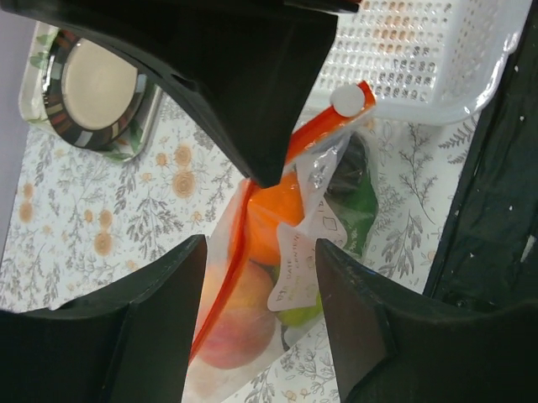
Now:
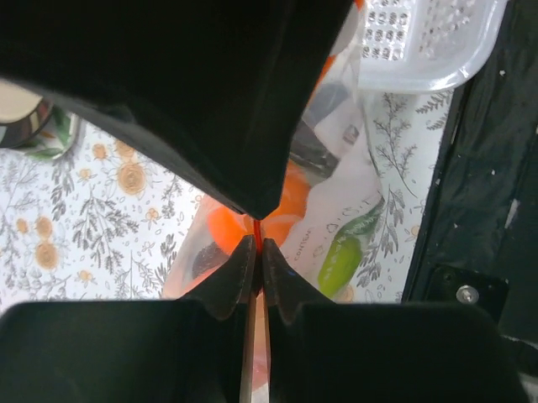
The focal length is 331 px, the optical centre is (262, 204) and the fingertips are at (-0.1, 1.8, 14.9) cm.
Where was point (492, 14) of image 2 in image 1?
[499, 63]
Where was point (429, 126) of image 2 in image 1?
[450, 160]
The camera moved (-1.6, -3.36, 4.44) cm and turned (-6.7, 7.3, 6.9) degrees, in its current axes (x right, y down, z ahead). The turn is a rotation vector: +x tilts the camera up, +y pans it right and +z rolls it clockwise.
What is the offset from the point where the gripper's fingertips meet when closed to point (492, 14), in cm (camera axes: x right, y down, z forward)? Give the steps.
Match in image 1: (499, 63)
Lens distortion: small
Corrected for the turn = (499, 63) rotated by (6.7, -7.3, -6.9) degrees = (432, 3)
Parallax in x = 432 - 492 = -60 px
Pixels from centre = 432 - 262 = 170 px
Depth = (focal length * move right - pixels from centre * move ahead) / parallax = (331 * (-1.6) - 170 * 4.44) / (-60) = (-529.6 - 754.8) / (-60) = -1284.4 / (-60) = 21.4 cm
Right of the camera: about 15.1 cm
Down from the camera: about -12.5 cm
From the fingertips = (right, down, depth) - fingertips = (15.1, -12.5, 21.4) - (-0.1, 1.8, 14.9) = (15.2, -14.3, 6.5) cm
Between the fingers? no
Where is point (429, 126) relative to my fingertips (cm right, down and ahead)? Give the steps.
Match in image 1: (450, 160)
Lens distortion: small
Corrected for the turn = (450, 160) rotated by (6.7, -7.3, -6.9) degrees = (393, 104)
Parallax in x = 393 - 429 = -36 px
Pixels from centre = 393 - 262 = 131 px
Depth = (focal length * move right - pixels from centre * move ahead) / parallax = (331 * (-1.6) - 131 * 4.44) / (-36) = (-529.6 - 581.64) / (-36) = -1111.24 / (-36) = 30.9 cm
Right of the camera: about 15.8 cm
Down from the camera: about -7.4 cm
From the fingertips = (right, down, depth) - fingertips = (15.8, -7.4, 30.9) - (-0.1, 1.8, 14.9) = (15.9, -9.2, 16.0) cm
Between the fingers? no
